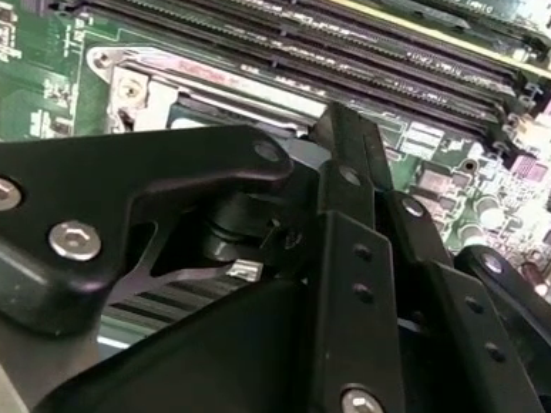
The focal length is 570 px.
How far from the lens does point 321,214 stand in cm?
10.2

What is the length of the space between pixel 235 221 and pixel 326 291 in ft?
0.112

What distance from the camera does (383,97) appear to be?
0.572 ft

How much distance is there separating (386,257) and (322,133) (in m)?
0.059

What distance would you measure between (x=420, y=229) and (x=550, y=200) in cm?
9.8

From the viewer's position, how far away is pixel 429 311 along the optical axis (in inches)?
3.79

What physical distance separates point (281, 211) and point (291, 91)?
0.259ft

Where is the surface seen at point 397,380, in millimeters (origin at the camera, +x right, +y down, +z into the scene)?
(16, 22, 72)

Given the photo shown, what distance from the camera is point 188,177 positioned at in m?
0.097

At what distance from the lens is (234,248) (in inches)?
4.45

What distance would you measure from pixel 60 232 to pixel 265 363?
32 mm

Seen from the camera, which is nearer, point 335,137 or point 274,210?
point 274,210

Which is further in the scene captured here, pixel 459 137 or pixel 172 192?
pixel 459 137

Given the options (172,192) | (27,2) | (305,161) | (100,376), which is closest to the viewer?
(100,376)

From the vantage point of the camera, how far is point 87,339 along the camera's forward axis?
7.8cm

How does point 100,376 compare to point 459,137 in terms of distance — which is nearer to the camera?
point 100,376

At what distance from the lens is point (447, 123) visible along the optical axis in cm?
17.7

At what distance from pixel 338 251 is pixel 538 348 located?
47mm

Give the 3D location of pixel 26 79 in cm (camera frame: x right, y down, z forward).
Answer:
(-8.4, -4.3, 19.1)

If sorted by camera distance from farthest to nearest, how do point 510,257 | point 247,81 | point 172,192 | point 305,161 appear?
1. point 510,257
2. point 247,81
3. point 305,161
4. point 172,192

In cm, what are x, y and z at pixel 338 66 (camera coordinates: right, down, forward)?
(2.0, -4.4, 17.4)

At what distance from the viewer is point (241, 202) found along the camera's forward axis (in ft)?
0.358

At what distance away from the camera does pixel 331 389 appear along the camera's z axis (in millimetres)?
66
